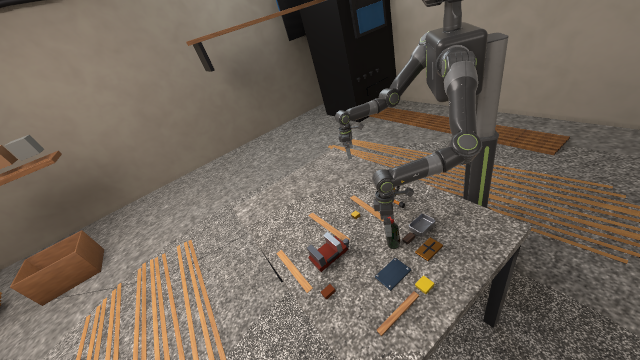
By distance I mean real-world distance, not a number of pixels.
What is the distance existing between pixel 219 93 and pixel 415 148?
3.175 m

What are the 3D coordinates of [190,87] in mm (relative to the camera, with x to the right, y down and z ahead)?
(-1989, -1421, 3817)

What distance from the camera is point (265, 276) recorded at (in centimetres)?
208.8

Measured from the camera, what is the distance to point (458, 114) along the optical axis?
858 millimetres

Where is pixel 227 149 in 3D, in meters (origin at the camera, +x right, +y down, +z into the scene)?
(-1.662, -0.548, 4.465)

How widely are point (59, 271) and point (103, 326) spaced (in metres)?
0.930

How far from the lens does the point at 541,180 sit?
2.117 metres

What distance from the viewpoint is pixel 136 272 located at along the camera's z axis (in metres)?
2.556

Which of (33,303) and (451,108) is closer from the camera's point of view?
(451,108)

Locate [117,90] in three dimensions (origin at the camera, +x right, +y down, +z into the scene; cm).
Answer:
(-273.1, -120.7, 335.2)

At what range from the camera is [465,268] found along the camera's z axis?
90.3 centimetres

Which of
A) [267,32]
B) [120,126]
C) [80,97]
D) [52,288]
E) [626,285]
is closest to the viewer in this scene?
[626,285]

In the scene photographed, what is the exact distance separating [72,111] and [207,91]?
1669 mm

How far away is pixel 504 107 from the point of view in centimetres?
309.8

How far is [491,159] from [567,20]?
2.156 metres

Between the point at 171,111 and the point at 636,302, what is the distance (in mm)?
4947

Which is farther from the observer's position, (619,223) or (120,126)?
(120,126)

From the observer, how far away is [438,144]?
2958 mm

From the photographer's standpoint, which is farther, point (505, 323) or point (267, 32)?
point (267, 32)

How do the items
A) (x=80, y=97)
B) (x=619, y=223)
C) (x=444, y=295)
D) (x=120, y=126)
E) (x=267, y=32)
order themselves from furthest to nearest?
(x=267, y=32), (x=120, y=126), (x=80, y=97), (x=619, y=223), (x=444, y=295)

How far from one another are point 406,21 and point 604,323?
3741 millimetres

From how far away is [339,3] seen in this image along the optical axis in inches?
123.58

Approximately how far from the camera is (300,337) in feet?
5.331
